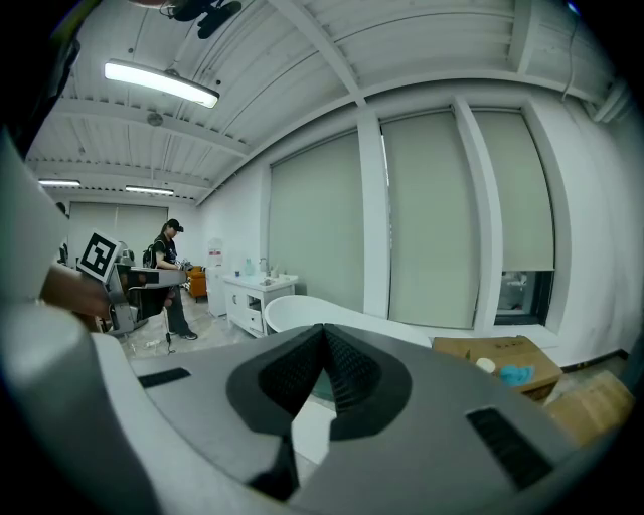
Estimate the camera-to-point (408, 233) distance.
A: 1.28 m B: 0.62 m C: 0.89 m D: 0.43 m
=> A
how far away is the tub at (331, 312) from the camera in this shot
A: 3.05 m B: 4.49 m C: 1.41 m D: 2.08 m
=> C
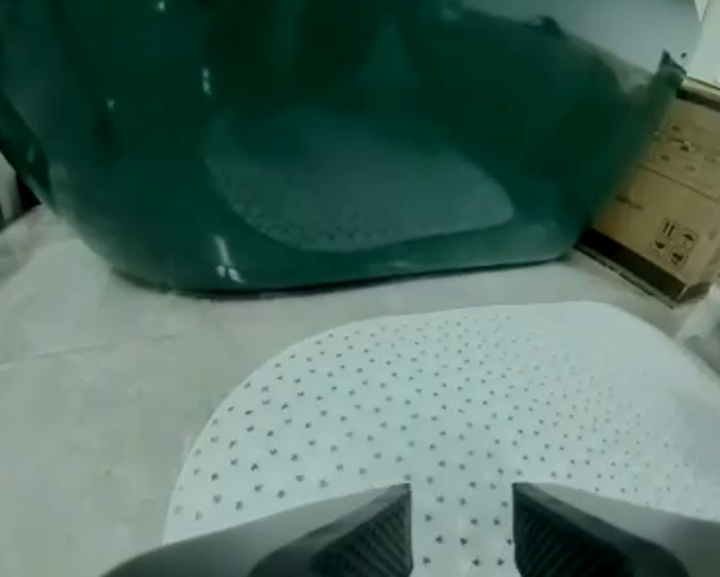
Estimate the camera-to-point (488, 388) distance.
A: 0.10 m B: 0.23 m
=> B
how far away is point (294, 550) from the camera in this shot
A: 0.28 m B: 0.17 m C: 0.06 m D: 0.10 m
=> C
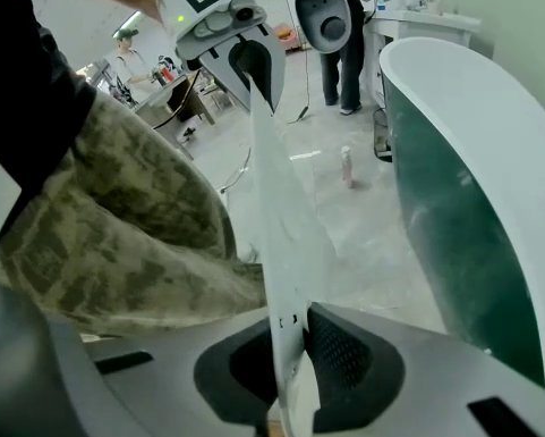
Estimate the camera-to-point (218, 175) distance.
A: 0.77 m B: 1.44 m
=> B
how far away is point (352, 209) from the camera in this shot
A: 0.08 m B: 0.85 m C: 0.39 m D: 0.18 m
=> B
